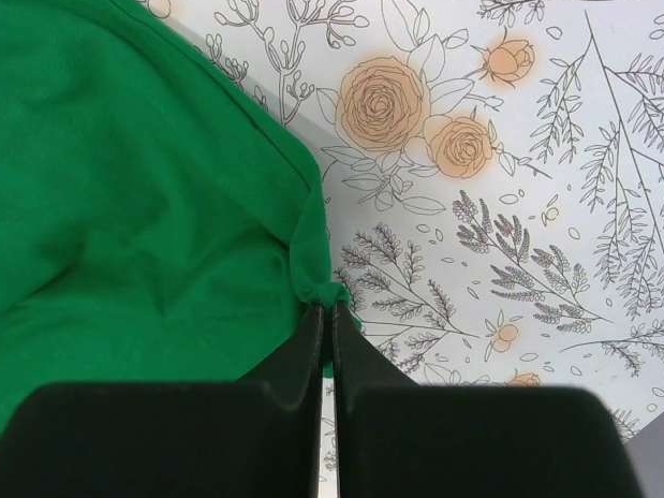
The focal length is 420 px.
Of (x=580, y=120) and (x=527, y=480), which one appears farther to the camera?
(x=580, y=120)

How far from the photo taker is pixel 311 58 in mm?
174

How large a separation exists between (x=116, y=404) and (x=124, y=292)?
189mm

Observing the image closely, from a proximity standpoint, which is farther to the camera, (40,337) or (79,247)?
(40,337)

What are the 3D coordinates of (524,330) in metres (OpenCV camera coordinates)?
(0.103, 0.044, 0.225)

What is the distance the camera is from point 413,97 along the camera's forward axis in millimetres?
180

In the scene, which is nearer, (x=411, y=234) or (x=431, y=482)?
(x=431, y=482)

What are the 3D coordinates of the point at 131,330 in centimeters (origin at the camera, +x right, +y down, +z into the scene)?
(-10.2, 4.1, 21.3)

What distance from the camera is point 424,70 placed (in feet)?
0.580

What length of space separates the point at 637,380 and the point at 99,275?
29.7 cm

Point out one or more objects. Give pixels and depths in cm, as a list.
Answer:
- green t-shirt [130,186]: 18.3 cm

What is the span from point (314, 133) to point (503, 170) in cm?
8.8

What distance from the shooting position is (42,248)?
7.30 inches

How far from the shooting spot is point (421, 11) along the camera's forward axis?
16.8 centimetres

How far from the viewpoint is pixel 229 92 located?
17.2cm

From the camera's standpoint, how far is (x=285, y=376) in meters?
0.082

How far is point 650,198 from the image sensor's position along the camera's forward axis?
7.84 inches

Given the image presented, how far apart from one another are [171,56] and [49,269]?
0.370ft
